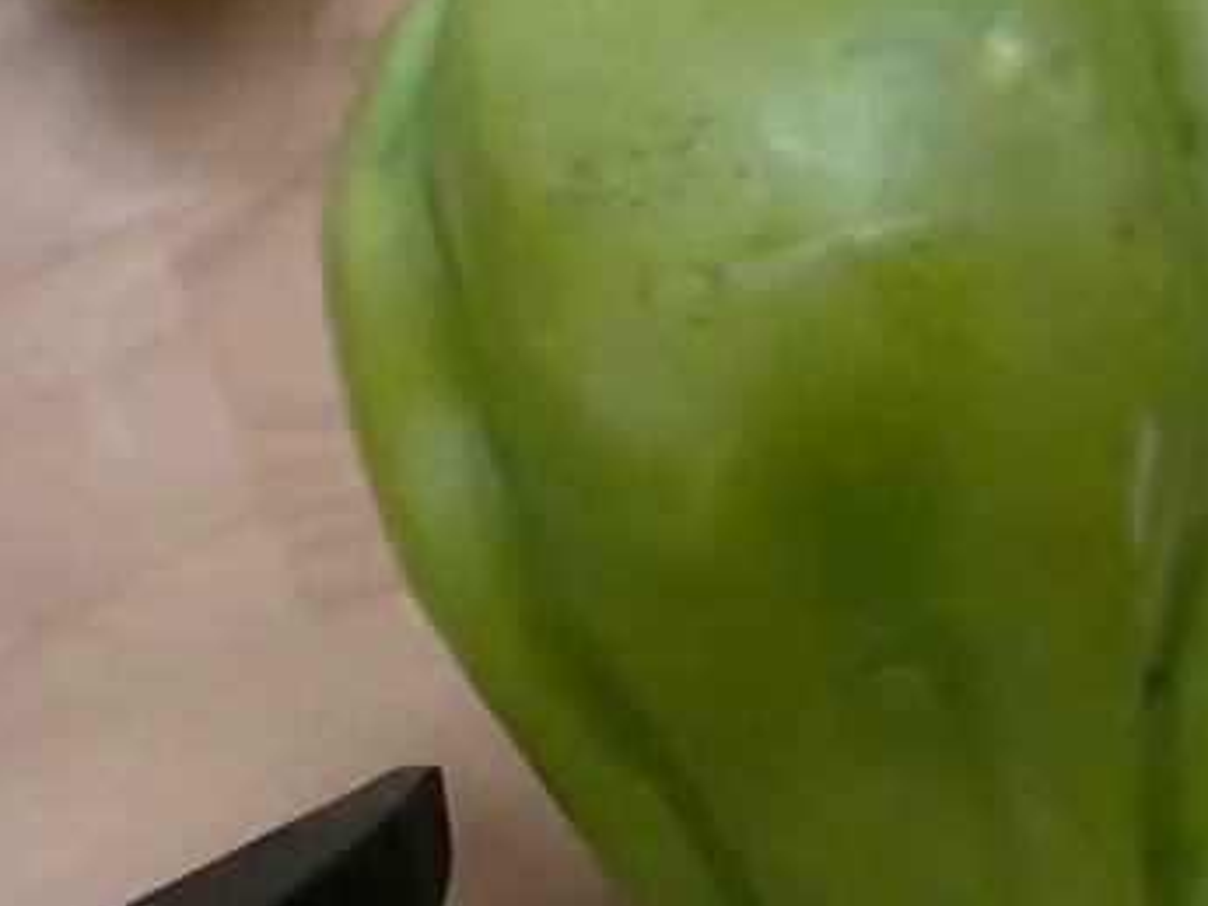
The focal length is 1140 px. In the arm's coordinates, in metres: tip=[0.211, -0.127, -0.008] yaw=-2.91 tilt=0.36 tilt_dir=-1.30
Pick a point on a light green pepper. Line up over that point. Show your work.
Light green pepper: at (856, 508)
Where the gripper would land: (827, 822)
Offset right in the image ≈ -0.001 m
Offset up in the image ≈ 0.025 m
Image right, in the arm's axes = (cos(yaw), sin(yaw)) = (cos(-2.91), sin(-2.91)) = (-0.973, -0.230)
Image up, in the arm's axes = (-sin(yaw), cos(yaw)) = (0.230, -0.973)
Move = offset right × image right + offset up × image up = -0.001 × (-0.973, -0.230) + 0.025 × (0.230, -0.973) = (0.007, -0.024) m
Goal = tip + move = (0.211, -0.127) + (0.007, -0.024) = (0.218, -0.151) m
Distance to move = √(0.007² + (-0.024)²) = 0.025 m
Lined up to begin with (within 0.02 m)? 0.025 ≥ 0.02, so no
